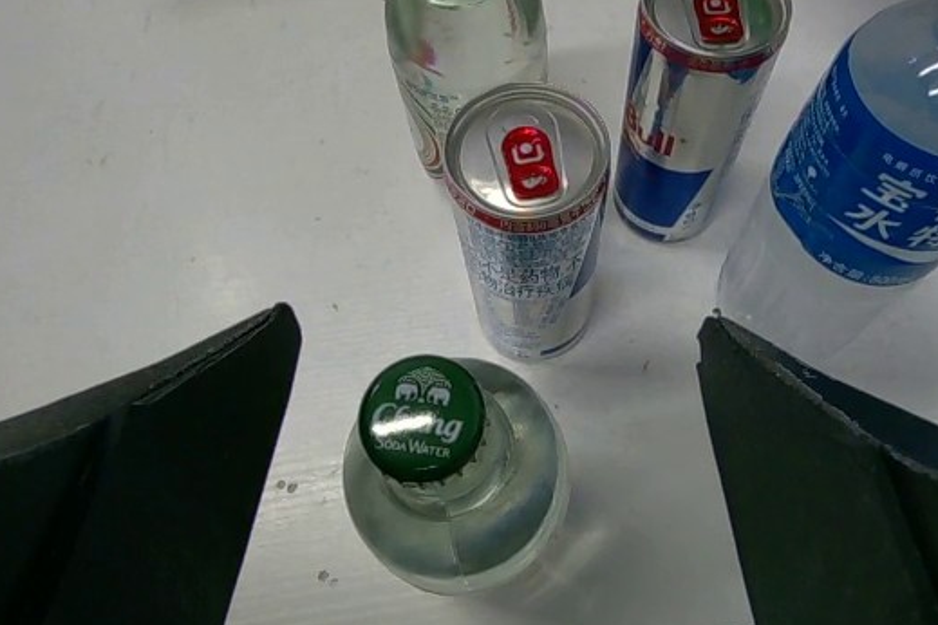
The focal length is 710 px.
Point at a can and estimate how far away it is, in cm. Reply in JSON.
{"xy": [712, 8], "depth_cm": 24.4}
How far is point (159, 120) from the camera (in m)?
0.395
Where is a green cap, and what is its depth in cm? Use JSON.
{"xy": [423, 409], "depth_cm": 14.6}
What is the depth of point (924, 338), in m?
0.324
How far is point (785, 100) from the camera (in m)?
0.389
